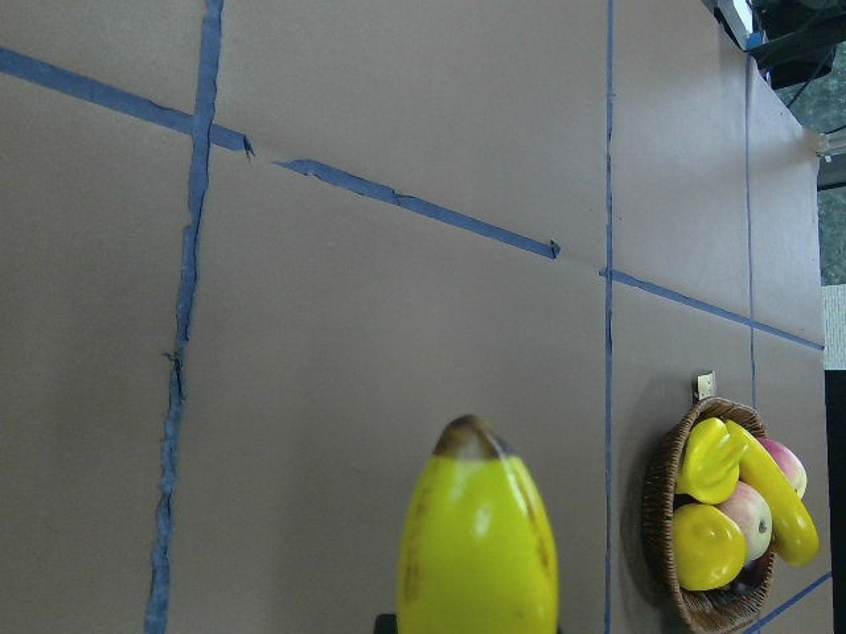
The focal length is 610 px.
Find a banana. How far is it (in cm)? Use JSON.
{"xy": [477, 555], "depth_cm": 12.1}
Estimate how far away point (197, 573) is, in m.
0.281
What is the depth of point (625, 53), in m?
0.623
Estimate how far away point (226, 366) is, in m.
0.297
